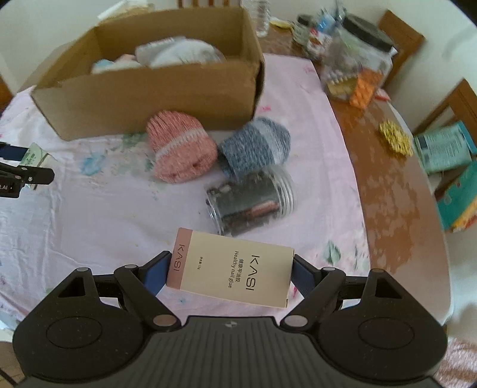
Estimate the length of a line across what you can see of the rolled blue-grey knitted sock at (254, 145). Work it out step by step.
Physical size ≈ 8.0 cm
Opposite edges: (219, 159), (289, 133)
Apparent size = sqrt((289 - 219)^2 + (159 - 133)^2) = 75 px
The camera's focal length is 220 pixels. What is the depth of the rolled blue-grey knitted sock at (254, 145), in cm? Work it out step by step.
Depth = focal length * physical size / apparent size = 220 * 8.0 / 75 = 23.5 cm
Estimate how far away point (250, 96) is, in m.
0.217
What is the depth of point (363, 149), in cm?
28.0
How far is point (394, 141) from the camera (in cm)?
28.0
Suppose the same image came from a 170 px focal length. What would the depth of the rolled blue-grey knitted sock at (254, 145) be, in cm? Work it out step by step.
Depth = focal length * physical size / apparent size = 170 * 8.0 / 75 = 18.1 cm
